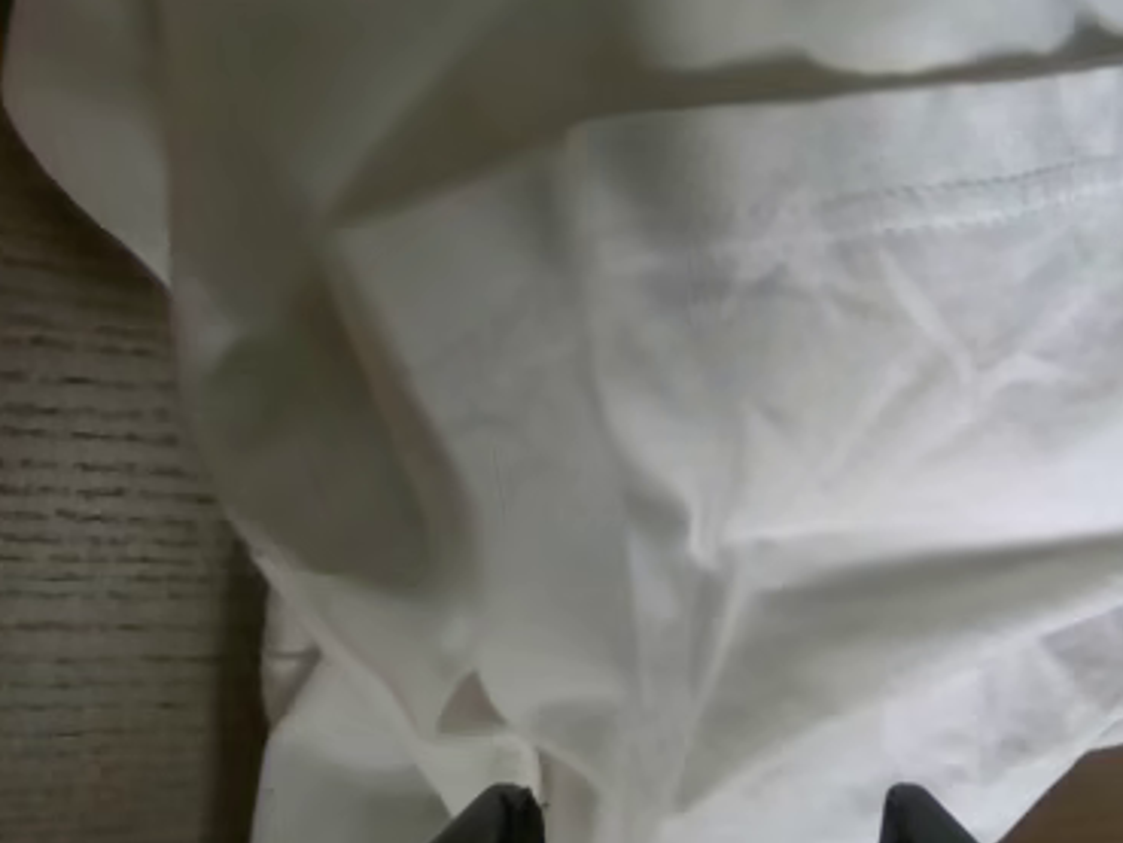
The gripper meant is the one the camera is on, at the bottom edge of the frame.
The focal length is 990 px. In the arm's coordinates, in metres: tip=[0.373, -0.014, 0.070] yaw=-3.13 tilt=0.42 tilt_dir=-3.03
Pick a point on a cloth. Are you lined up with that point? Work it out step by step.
Cloth: pixel (878, 397)
Where the gripper would land: (488, 505)
Gap right in the image ≈ 0.064 m
Gap up in the image ≈ 0.016 m
Image right, in the arm's axes = (cos(yaw), sin(yaw)) = (cos(-3.13), sin(-3.13)) = (-1.000, -0.012)
Image up, in the arm's axes = (-sin(yaw), cos(yaw)) = (0.012, -1.000)
Move = gap right · image right + gap up · image up = 0.064 · (-1.000, -0.012) + 0.016 · (0.012, -1.000) = (-0.064, -0.017) m
New position = tip + move = (0.373, -0.014) + (-0.064, -0.017) = (0.309, -0.031) m
Distance to move = √((-0.064)² + (-0.017)²) = 0.066 m
Lined up (within 0.02 m)? 0.066 ≥ 0.02, so no
